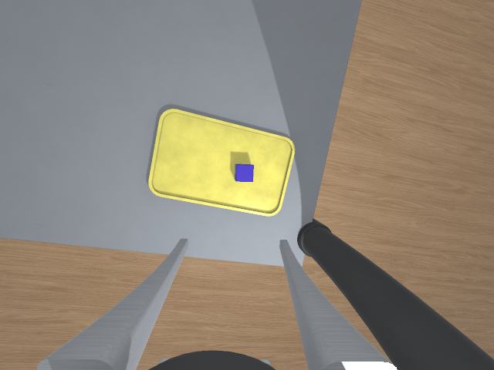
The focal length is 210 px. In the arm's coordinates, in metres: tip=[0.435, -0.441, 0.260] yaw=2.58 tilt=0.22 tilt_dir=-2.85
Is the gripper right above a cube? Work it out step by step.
Cube: at (244, 173)
Where the gripper would land: (222, 189)
Offset right in the image ≈ 0.046 m
Offset up in the image ≈ 0.042 m
Image right, in the arm's axes = (cos(yaw), sin(yaw)) = (cos(2.58), sin(2.58)) = (-0.846, 0.533)
Image up, in the arm's axes = (-sin(yaw), cos(yaw)) = (-0.533, -0.846)
Move = offset right · image right + offset up · image up = 0.046 · (-0.846, 0.533) + 0.042 · (-0.533, -0.846) = (-0.061, -0.011) m
Goal = tip + move = (0.435, -0.441) + (-0.061, -0.011) = (0.374, -0.452) m
Distance to move = √((-0.061)² + (-0.011)²) = 0.062 m
Lined up (within 0.02 m)? 0.062 ≥ 0.02, so no
